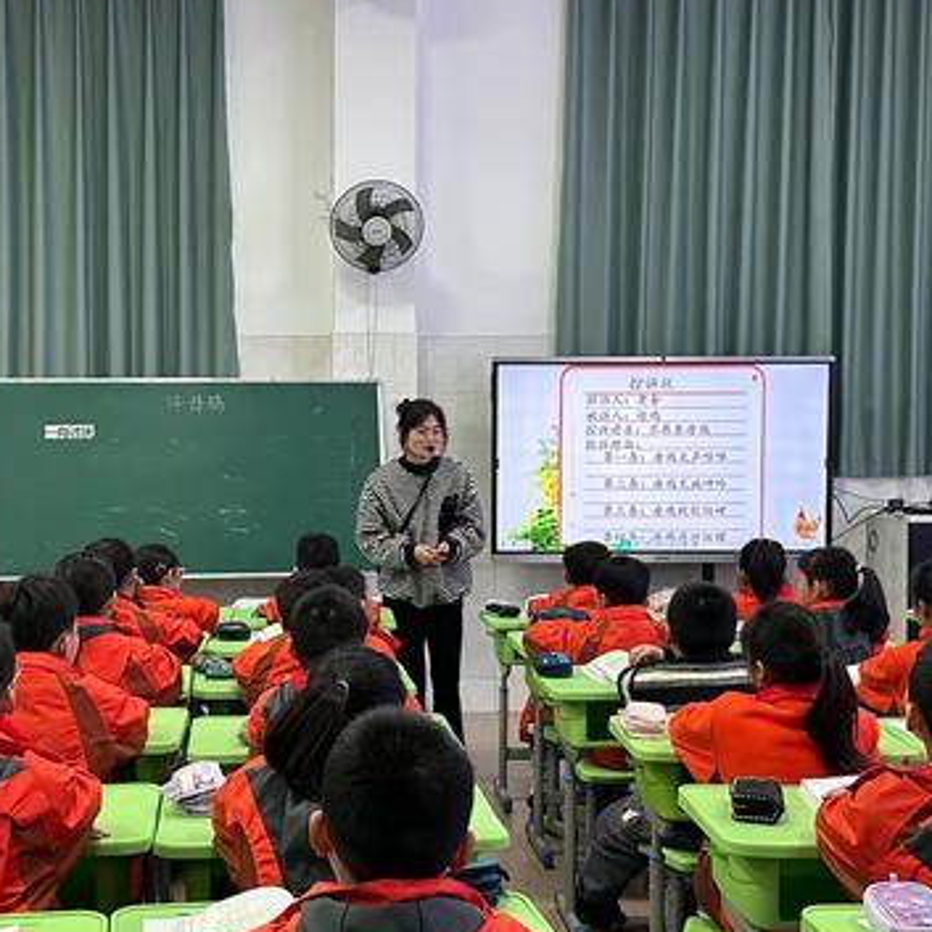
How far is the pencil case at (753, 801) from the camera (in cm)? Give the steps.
Edge pixels: (730, 801), (784, 801)
Physical span ≈ 9.1 cm
Span in pixels = 784 − 730 = 54 px
Focal length ≈ 1440 px
Distance from the camera = focal length × physical span ÷ span in pixels = 1440 × 9.1 ÷ 54 = 242.7 cm
